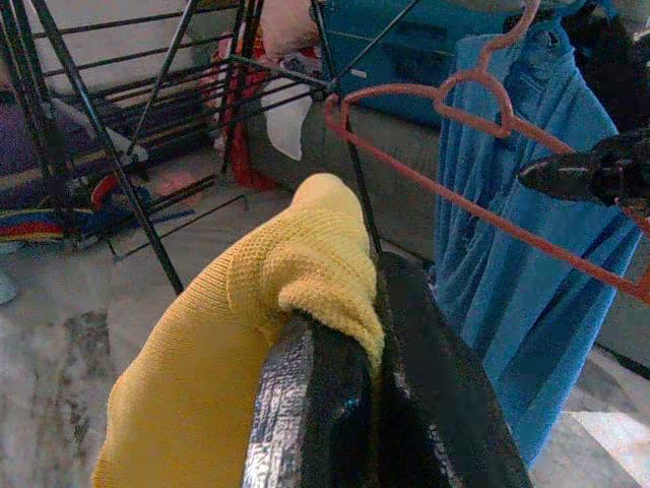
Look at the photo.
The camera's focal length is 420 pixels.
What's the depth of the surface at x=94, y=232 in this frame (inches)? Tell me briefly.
The range from the camera to the surface at x=94, y=232 is 48.7 inches.
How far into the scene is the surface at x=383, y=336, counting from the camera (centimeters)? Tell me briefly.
The range from the camera to the surface at x=383, y=336 is 6.3 centimeters.
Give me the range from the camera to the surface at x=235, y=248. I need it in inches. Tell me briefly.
The camera sees the surface at x=235, y=248 at a depth of 3.2 inches.
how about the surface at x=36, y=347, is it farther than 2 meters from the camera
no
